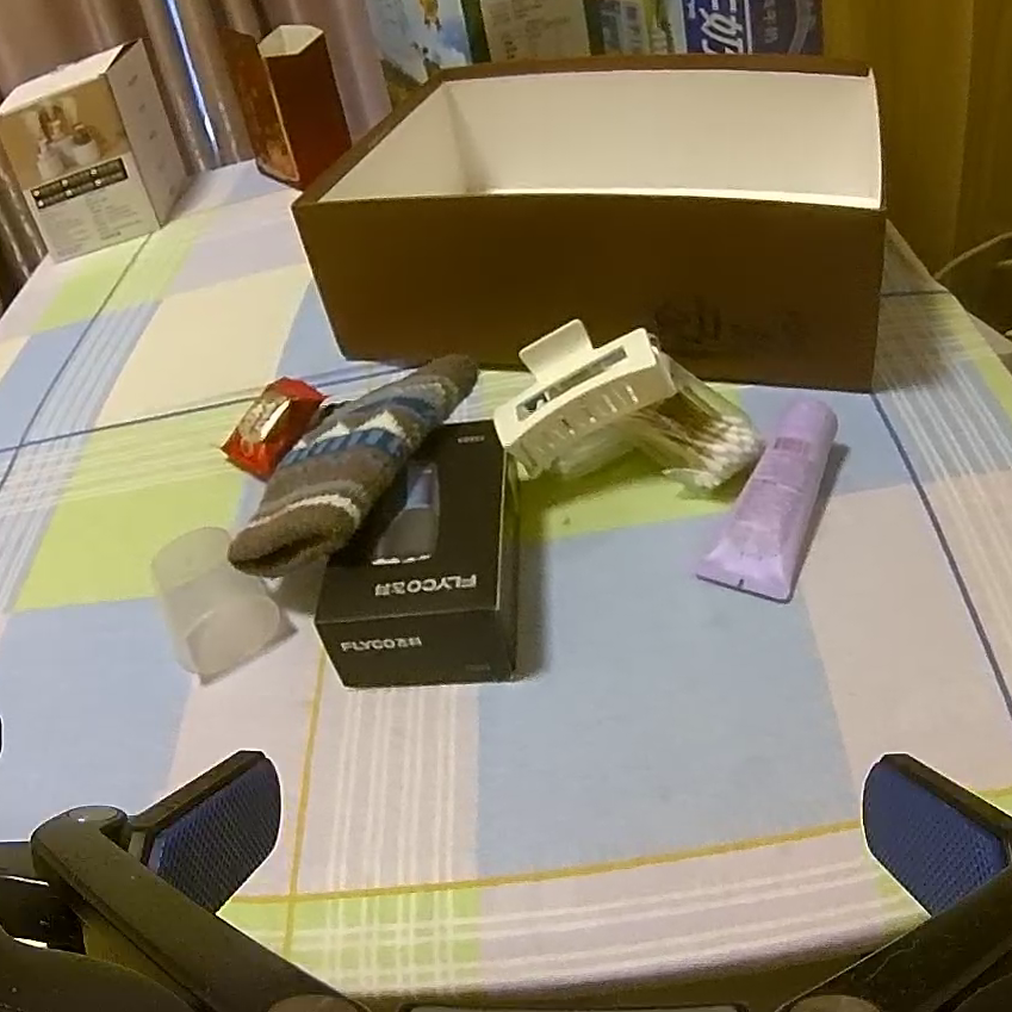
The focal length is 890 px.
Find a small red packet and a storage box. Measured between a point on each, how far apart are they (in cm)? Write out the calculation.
Small red packet: at (286, 408), depth: about 50.4 cm
Storage box: at (690, 198), depth: about 42.1 cm
Offset in the image plane: about 24.6 cm
Depth offset = 50.4 - 42.1 = 8.3 cm
Total distance = sqrt(offset in the image plane^2 + depth offset^2) = sqrt(24.6^2 + 8.3^2) = 26.0 cm
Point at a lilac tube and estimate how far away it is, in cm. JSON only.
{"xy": [756, 553], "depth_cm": 40.2}
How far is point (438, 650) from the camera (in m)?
0.37
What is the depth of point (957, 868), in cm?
9.7
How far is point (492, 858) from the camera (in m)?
0.33
